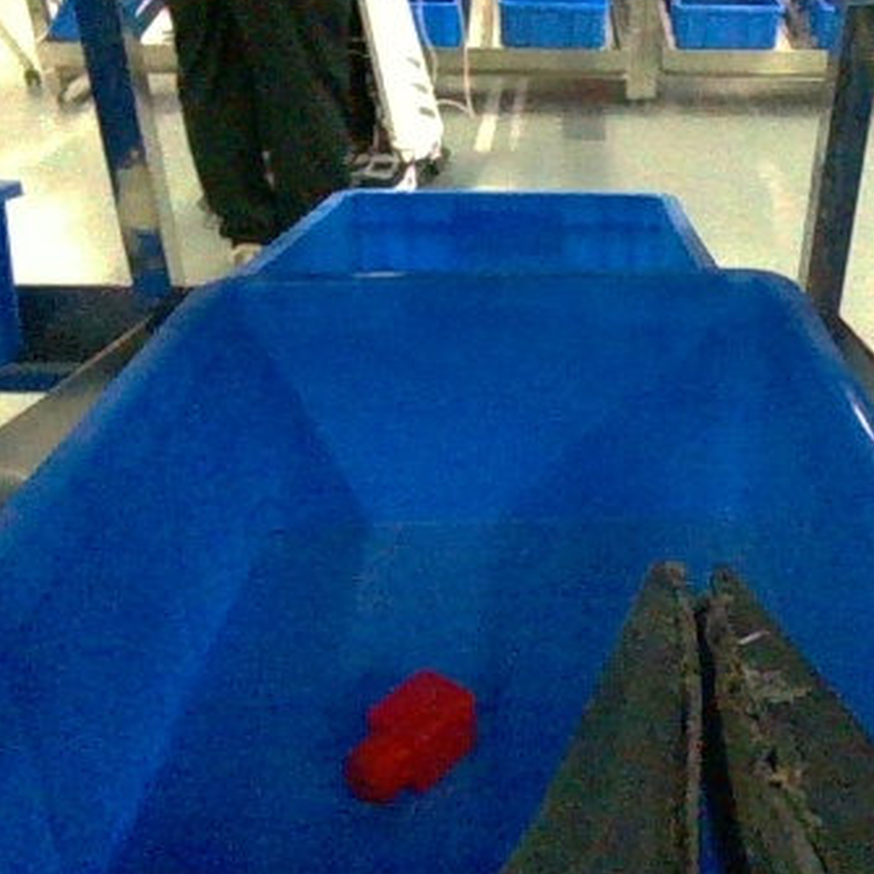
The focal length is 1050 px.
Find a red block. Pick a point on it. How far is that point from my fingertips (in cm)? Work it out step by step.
Where the fingertips would meet: pixel (689, 601), depth: about 10.1 cm
Red block: pixel (413, 734), depth: about 45.1 cm
Ahead = object depth - fingertip depth = 45.1 - 10.1 = 35.0 cm
Right of the fingertips: about -8.7 cm
Down from the fingertips: about 13.7 cm
Distance = sqrt(ahead^2 + right^2 + down^2) = sqrt(35.0^2 + (-8.7)^2 + 13.7^2) = 38.6 cm
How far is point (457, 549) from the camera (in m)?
0.634
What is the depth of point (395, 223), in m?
1.053
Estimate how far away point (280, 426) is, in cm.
61.6
